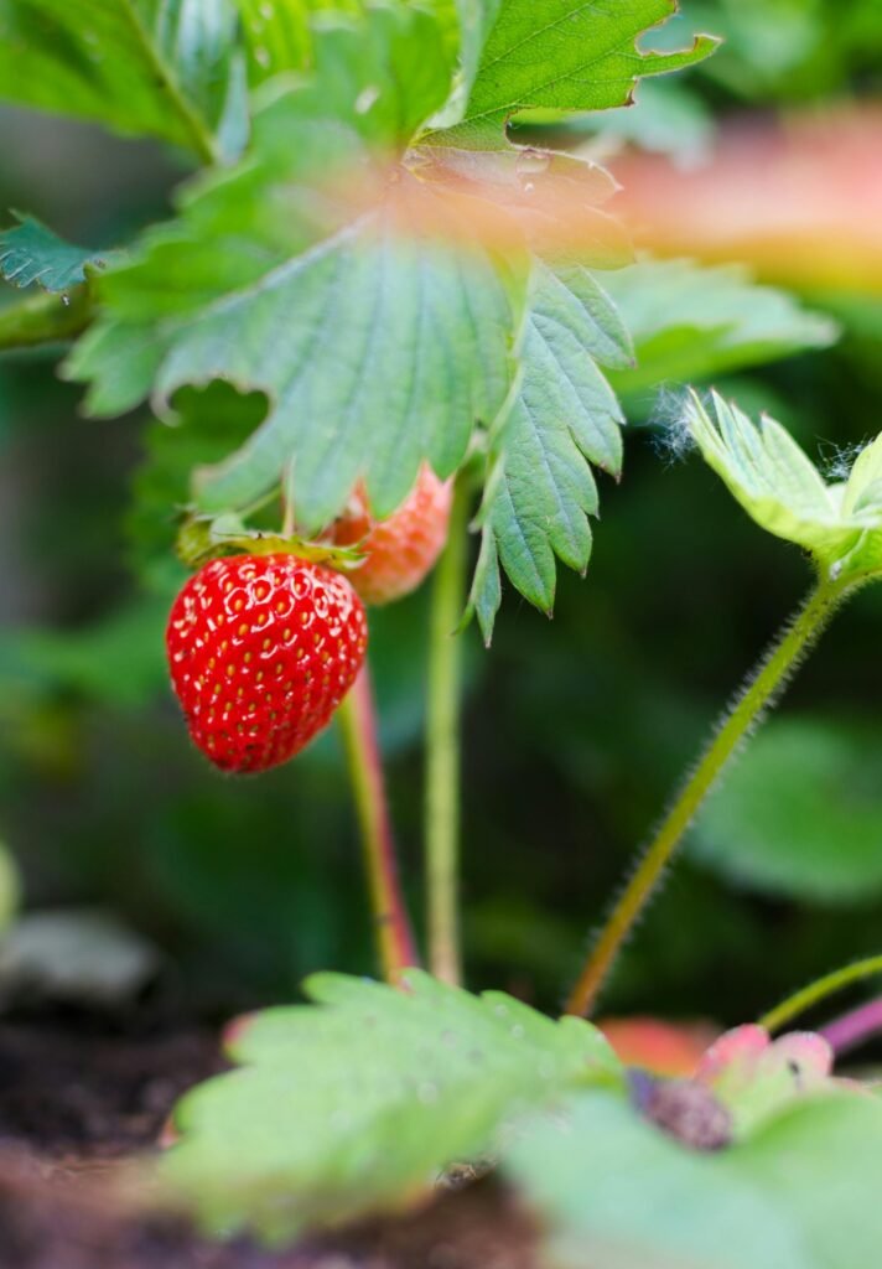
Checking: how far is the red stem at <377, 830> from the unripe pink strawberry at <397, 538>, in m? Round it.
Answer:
~0.06 metres
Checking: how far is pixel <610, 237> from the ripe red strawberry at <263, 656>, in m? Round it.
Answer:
~0.06 metres
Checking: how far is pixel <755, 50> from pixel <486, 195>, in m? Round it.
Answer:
~0.24 metres
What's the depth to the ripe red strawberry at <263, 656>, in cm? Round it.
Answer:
The ripe red strawberry at <263, 656> sits about 25 centimetres away.
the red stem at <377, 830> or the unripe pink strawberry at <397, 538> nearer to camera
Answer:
The unripe pink strawberry is in front.
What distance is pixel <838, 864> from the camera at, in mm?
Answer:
About 386 millimetres.
